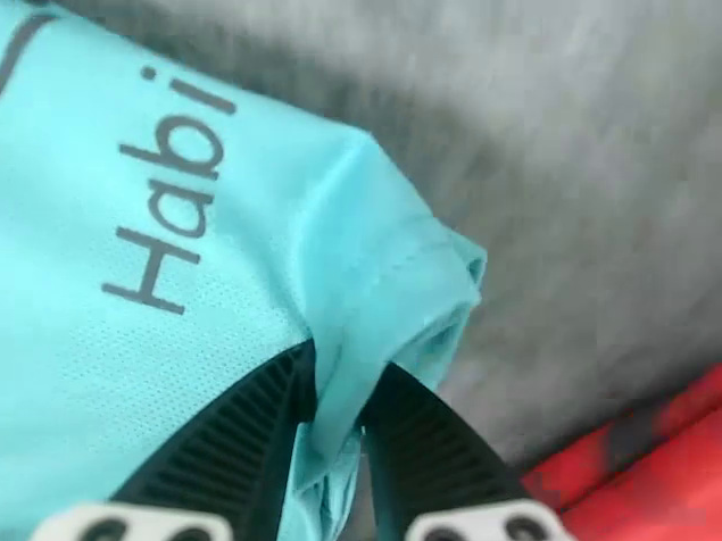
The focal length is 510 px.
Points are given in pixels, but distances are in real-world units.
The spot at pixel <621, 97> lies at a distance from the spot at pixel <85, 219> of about 0.13 metres.
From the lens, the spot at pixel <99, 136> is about 0.11 metres away.
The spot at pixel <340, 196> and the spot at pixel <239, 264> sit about 0.03 metres from each other.
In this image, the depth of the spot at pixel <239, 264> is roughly 0.12 metres.
